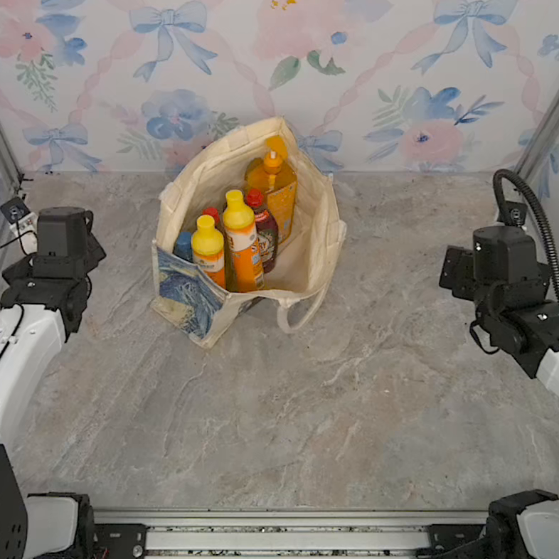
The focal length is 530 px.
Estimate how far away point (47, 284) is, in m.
0.61
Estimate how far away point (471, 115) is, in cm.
115.7
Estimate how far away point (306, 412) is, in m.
0.89
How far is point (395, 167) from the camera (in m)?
1.26
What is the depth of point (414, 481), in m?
0.82
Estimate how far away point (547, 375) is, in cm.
54.8
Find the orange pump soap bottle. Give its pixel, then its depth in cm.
(276, 180), 100.0 cm
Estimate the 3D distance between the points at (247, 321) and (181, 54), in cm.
53.3
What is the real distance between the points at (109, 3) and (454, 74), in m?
0.68
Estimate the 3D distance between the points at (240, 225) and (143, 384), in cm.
32.4
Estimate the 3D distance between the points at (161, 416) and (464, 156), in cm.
88.7
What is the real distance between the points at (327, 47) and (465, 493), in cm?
80.6
